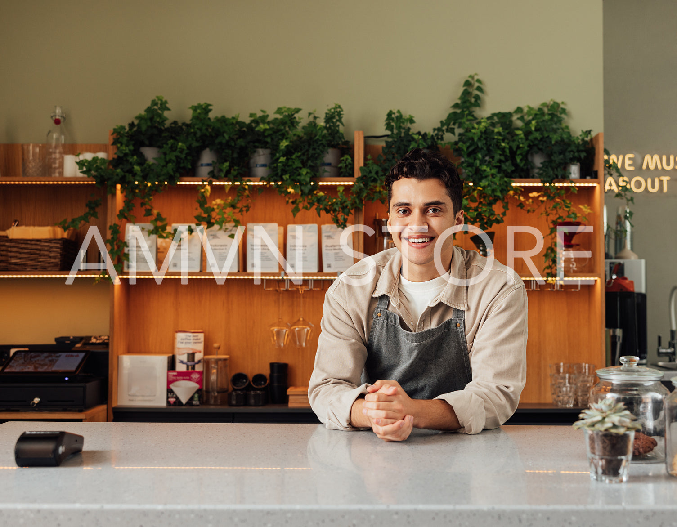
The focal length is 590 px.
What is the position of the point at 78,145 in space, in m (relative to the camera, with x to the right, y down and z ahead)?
(-1.52, -0.69, 3.46)

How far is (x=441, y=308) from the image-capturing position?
67.7 inches

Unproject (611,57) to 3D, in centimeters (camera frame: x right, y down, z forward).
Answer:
(194, -146, 421)

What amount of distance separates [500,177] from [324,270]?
3.41 ft

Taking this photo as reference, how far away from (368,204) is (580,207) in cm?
114

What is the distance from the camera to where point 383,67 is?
3479 millimetres

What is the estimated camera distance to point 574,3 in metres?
3.42

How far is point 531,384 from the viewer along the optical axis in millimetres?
3348

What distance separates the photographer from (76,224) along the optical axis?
315 cm

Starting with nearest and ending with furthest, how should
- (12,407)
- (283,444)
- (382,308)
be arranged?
(283,444) < (382,308) < (12,407)

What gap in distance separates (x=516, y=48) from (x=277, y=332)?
2.13 metres

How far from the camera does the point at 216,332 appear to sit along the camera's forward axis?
3461mm

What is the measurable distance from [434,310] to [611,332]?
1.96 metres

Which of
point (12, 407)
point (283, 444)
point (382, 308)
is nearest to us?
point (283, 444)

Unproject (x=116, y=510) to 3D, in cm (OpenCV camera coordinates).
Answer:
(-34, 37, 90)

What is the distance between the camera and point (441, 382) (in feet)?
5.61

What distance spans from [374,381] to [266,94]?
2.24 meters

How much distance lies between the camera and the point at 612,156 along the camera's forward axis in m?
4.13

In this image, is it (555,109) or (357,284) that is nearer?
(357,284)

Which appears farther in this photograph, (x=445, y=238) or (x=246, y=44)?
(x=246, y=44)

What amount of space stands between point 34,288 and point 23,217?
0.42 meters

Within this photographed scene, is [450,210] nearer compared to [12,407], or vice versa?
[450,210]

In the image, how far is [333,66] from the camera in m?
3.48
